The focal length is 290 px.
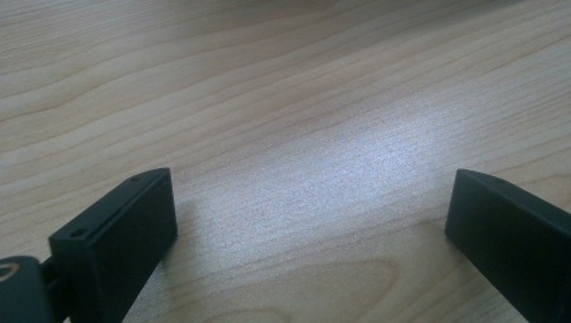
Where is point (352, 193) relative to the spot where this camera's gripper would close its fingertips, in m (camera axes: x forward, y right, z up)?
(0.019, 0.021, -0.007)

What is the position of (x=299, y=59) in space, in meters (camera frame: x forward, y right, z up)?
(0.172, 0.009, 0.060)

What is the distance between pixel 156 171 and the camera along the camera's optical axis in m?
0.09

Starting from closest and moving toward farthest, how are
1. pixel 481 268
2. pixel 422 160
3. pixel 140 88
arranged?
pixel 481 268 < pixel 422 160 < pixel 140 88

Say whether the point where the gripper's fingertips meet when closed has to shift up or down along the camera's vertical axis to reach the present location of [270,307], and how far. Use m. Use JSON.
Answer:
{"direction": "down", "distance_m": 0.048}

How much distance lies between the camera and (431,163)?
140 millimetres

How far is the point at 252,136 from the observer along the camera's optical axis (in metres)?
0.15

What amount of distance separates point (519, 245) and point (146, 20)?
0.22m

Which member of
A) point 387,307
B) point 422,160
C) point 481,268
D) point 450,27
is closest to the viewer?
point 481,268

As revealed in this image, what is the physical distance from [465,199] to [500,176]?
0.218 ft

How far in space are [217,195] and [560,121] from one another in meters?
0.18

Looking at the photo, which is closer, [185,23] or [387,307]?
[387,307]

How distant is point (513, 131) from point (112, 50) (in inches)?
9.02

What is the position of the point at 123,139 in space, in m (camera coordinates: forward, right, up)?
(0.146, -0.081, 0.011)

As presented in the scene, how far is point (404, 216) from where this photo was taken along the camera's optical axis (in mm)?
128

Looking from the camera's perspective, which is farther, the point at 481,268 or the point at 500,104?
the point at 500,104

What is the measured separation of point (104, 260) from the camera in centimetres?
6.1

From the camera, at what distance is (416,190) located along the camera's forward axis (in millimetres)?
134

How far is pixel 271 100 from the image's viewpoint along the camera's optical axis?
0.16m

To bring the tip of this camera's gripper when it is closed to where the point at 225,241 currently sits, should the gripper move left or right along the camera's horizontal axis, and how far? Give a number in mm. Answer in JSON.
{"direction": "left", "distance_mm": 35}

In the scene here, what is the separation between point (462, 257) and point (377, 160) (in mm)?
54

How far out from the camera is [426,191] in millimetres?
133

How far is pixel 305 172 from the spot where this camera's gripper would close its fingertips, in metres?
0.02

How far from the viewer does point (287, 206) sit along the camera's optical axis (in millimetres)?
130

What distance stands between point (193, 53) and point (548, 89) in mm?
204

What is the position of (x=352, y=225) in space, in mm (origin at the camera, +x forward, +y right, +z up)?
(126, 29, -27)

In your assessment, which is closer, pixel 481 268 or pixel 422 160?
pixel 481 268
